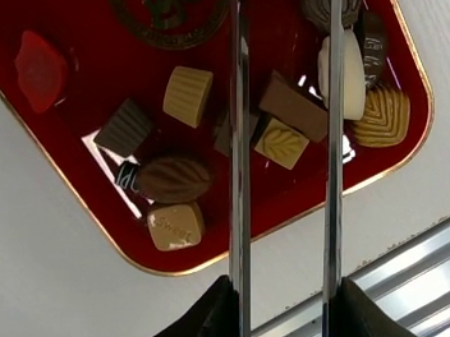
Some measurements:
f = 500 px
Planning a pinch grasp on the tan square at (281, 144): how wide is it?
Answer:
Approx. 2.1cm
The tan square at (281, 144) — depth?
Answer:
Approx. 23.1cm
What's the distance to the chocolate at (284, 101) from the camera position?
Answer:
Approx. 22.0cm
